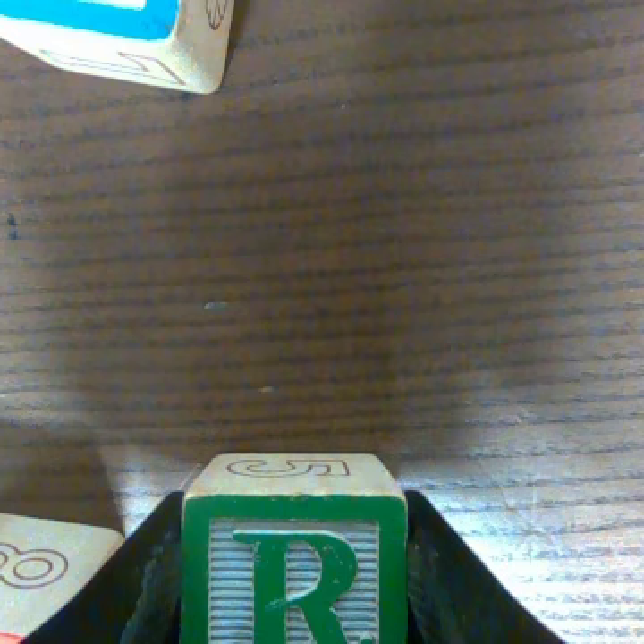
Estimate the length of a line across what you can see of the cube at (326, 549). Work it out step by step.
Real size ≈ 2.8 cm
Edges: (185, 549), (405, 549)
Size in the image = 405 - 185 = 220 px
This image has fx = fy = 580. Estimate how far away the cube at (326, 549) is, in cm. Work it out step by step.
Distance = focal length × real size / size in the image = 580 × 2.8 / 220 = 7.4 cm
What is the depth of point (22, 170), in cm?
10.1
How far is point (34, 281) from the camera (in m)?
0.104
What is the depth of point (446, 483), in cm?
10.6
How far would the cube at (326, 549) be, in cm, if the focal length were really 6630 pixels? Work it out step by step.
Distance = focal length × real size / size in the image = 6630 × 2.8 / 220 = 84.4 cm
